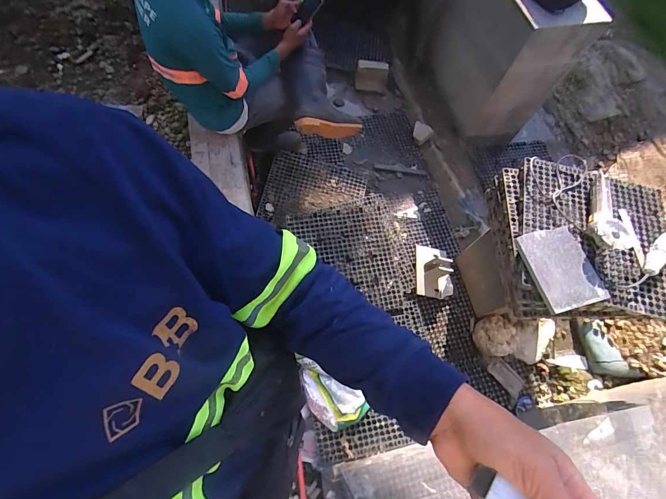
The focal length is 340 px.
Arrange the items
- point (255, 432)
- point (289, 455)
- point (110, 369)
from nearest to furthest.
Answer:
point (110, 369) → point (255, 432) → point (289, 455)

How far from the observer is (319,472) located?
1.250 m

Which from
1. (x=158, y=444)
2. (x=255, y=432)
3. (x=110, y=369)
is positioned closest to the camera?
(x=110, y=369)

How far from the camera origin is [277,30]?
1438 mm

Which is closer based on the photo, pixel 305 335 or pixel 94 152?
pixel 94 152

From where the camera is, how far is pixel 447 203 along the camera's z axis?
5.926ft

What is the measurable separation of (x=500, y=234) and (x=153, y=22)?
1.334 meters

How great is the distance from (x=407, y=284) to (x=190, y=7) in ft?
4.313

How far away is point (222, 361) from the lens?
29.2 cm

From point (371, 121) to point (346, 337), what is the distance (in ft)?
6.105

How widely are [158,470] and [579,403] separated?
1657 mm

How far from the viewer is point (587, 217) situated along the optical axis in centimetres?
111.0

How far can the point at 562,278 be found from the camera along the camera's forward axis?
102.0 centimetres

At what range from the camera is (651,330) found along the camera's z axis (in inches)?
58.04

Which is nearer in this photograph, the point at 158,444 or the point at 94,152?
the point at 94,152

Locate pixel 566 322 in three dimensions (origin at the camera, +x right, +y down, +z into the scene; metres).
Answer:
(1.035, 0.325, 1.507)

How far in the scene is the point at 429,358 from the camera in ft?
1.037

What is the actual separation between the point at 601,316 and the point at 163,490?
130.4 cm

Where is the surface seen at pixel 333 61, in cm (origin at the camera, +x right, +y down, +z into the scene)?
(0.5, -113.2, 205.4)

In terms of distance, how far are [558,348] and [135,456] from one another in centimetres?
175.2

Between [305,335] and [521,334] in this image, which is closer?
[305,335]

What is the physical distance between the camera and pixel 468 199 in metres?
1.914

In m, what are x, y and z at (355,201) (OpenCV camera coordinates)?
(0.108, -0.231, 1.643)
